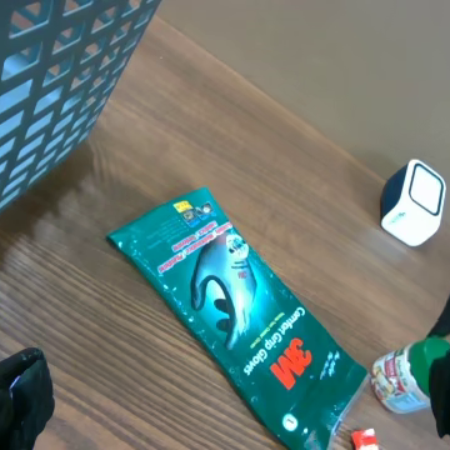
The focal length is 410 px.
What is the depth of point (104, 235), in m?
0.401
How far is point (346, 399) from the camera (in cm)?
42.9
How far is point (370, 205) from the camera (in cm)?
71.3
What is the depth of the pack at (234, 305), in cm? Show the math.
Real size ≈ 28.8 cm
Edge pixels: (151, 210), (338, 424)
Size in pixels = √((338 − 151)² + (424 − 210)²) = 284 px
Depth = focal length × real size / size in pixels = 410 × 28.8 / 284 = 41.6 cm
